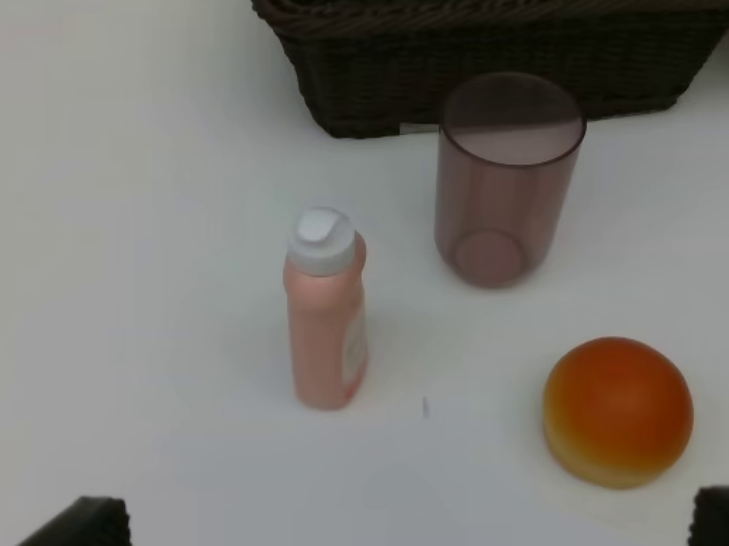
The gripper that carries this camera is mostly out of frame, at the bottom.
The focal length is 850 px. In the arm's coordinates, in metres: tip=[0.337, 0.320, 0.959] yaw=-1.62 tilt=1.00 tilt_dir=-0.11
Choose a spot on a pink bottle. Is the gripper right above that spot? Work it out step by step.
Pink bottle: at (325, 256)
Going straight down, the gripper lands: below the picture
Gap right in the picture ≈ -0.012 m
Gap up in the picture ≈ 0.161 m
Picture right, in the arm's axes = (cos(yaw), sin(yaw)) = (cos(-1.62), sin(-1.62)) = (-0.049, -0.999)
Picture up, in the arm's axes = (-sin(yaw), cos(yaw)) = (0.999, -0.049)
Move = gap right × picture right + gap up × picture up = -0.012 × (-0.049, -0.999) + 0.161 × (0.999, -0.049) = (0.161, 0.004) m
New position = tip + move = (0.337, 0.320) + (0.161, 0.004) = (0.498, 0.324) m
Length of the move = √(0.161² + 0.004²) = 0.161 m
Lined up (within 0.02 m)? 0.161 ≥ 0.02, so no
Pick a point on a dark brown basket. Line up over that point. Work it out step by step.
Dark brown basket: at (379, 42)
Going straight down, the gripper lands: below the picture
Gap right in the picture ≈ 0.014 m
Gap up in the picture ≈ 0.337 m
Picture right, in the arm's axes = (cos(yaw), sin(yaw)) = (cos(-1.62), sin(-1.62)) = (-0.049, -0.999)
Picture up, in the arm's axes = (-sin(yaw), cos(yaw)) = (0.999, -0.049)
Move = gap right × picture right + gap up × picture up = 0.014 × (-0.049, -0.999) + 0.337 × (0.999, -0.049) = (0.336, -0.030) m
New position = tip + move = (0.337, 0.320) + (0.336, -0.030) = (0.673, 0.290) m
Length of the move = √(0.336² + (-0.030)²) = 0.337 m
Lined up before moving (within 0.02 m)? 0.337 ≥ 0.02, so no
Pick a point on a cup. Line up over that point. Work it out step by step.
Cup: at (512, 130)
Going straight down, the gripper lands: below the picture
Gap right in the picture ≈ 0.078 m
Gap up in the picture ≈ 0.262 m
Picture right, in the arm's axes = (cos(yaw), sin(yaw)) = (cos(-1.62), sin(-1.62)) = (-0.049, -0.999)
Picture up, in the arm's axes = (-sin(yaw), cos(yaw)) = (0.999, -0.049)
Move = gap right × picture right + gap up × picture up = 0.078 × (-0.049, -0.999) + 0.262 × (0.999, -0.049) = (0.258, -0.091) m
New position = tip + move = (0.337, 0.320) + (0.258, -0.091) = (0.595, 0.229) m
Length of the move = √(0.258² + (-0.091)²) = 0.274 m
Lined up before moving (within 0.02 m)? 0.274 ≥ 0.02, so no
